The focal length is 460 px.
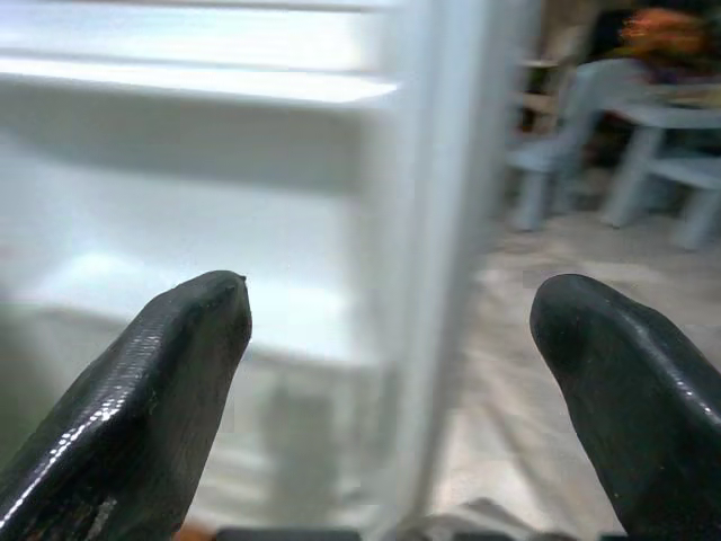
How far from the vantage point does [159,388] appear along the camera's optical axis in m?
0.07

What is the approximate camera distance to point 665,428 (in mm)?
65

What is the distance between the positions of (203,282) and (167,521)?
0.131ft

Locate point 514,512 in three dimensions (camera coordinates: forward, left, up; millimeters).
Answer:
(892, -295, -472)

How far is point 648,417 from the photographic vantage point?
0.07m

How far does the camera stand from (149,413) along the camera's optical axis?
65 millimetres

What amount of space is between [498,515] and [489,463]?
0.361 feet

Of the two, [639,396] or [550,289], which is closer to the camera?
[639,396]

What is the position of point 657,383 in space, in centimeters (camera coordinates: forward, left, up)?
(6.7, -4.3, -1.7)

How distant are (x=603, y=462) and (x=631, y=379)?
0.02 metres

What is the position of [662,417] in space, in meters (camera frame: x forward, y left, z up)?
(0.065, -0.043, -0.021)

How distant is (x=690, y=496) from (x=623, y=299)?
32 millimetres

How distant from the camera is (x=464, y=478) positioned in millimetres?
945

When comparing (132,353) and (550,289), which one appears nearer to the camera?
(132,353)

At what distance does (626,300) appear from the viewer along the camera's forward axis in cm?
8.2

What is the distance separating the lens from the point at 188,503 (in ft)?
0.24

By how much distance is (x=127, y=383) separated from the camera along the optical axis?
0.199 feet

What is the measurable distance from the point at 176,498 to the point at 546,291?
81mm

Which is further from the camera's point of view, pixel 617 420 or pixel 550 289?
pixel 550 289

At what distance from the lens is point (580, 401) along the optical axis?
3.40 inches

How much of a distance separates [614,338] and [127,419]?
75mm
